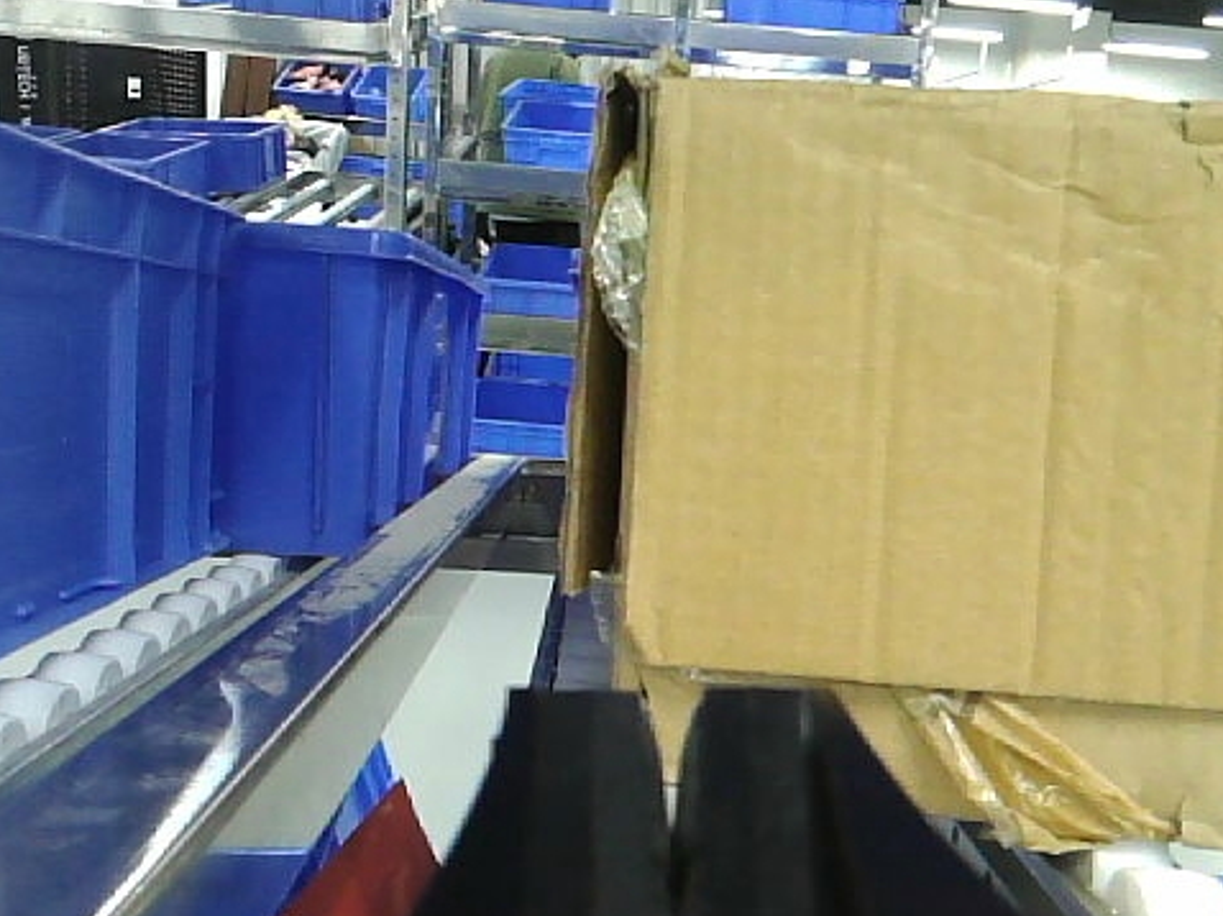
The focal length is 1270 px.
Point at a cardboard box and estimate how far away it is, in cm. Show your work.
Position in the image: (1055, 374)
Edges: (1021, 844), (1040, 92)
Size in the image = sqrt((1040 - 1021)**2 + (844 - 92)**2) = 752 px
Actual size ~ 18.9 cm
Distance from the camera = focal length * actual size / size in the image = 1270 * 18.9 / 752 = 31.9 cm
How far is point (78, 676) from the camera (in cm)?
41.8
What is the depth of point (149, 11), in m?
2.559
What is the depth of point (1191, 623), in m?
0.319
